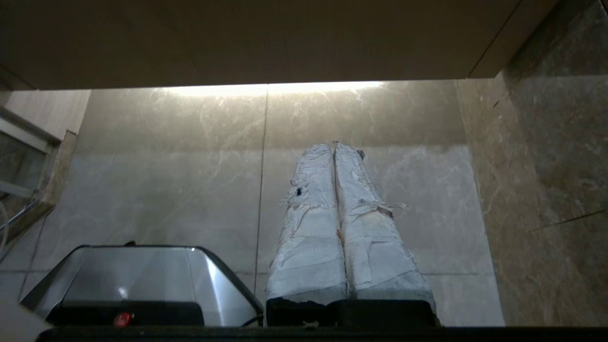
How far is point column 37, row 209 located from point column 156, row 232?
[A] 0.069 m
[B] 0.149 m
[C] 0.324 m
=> C
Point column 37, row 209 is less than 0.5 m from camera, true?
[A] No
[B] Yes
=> A
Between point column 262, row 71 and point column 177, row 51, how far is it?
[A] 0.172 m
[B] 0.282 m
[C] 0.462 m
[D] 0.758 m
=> A
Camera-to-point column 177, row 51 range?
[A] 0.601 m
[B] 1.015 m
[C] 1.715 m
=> A
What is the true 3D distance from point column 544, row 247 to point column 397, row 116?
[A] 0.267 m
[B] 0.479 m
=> B
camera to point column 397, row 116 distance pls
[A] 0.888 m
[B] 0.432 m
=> A
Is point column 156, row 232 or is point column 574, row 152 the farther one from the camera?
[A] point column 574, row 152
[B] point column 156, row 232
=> B
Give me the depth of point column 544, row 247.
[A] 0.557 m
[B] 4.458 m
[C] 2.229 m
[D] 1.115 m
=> A
